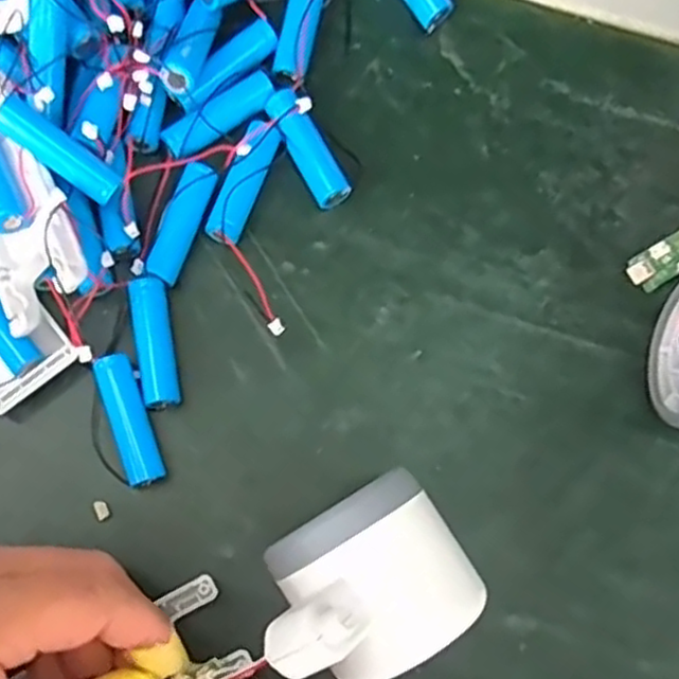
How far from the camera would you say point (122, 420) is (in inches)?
11.09

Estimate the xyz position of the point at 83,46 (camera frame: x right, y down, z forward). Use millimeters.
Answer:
(-104, -118, 313)

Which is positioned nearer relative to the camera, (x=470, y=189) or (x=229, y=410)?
(x=229, y=410)

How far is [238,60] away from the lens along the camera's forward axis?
0.33 m

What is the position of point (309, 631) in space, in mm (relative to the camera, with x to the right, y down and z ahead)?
(-8, 83, 208)

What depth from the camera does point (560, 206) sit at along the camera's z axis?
1.094 ft

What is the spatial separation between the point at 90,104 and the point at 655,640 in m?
0.30

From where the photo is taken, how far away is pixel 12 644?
19.7 centimetres

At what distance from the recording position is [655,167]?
343 mm

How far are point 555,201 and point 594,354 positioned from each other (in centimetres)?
6.6

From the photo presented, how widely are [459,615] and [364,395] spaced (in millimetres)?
98

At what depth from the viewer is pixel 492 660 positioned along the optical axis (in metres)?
0.28

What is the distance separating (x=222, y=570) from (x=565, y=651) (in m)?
0.13

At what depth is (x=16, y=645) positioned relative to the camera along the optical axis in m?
0.20

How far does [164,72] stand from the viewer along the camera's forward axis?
0.30 m

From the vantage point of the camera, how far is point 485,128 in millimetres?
339

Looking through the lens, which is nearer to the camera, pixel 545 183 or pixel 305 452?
pixel 305 452

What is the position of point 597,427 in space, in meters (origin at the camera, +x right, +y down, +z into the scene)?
(0.101, 0.036, 0.310)

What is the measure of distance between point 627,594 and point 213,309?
194 millimetres

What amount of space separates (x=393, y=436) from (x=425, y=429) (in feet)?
0.04
